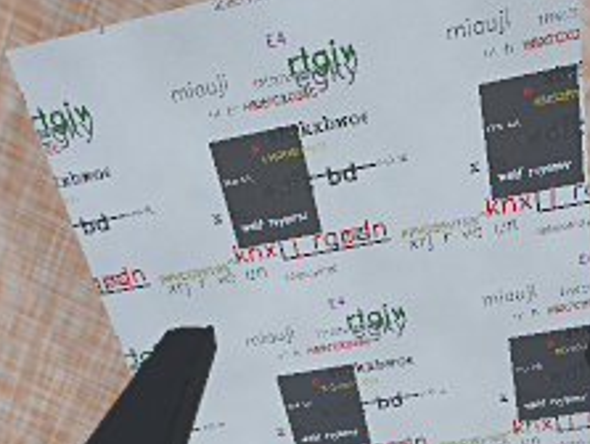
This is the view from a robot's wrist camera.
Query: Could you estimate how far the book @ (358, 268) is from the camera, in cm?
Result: The depth is 17 centimetres.
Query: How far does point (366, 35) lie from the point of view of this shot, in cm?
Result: Close to 15 centimetres.
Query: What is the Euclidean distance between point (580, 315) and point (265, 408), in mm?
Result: Around 109 millimetres, point to point.
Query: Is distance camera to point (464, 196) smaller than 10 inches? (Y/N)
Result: Y
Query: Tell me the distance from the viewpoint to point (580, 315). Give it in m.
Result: The depth is 0.16 metres.
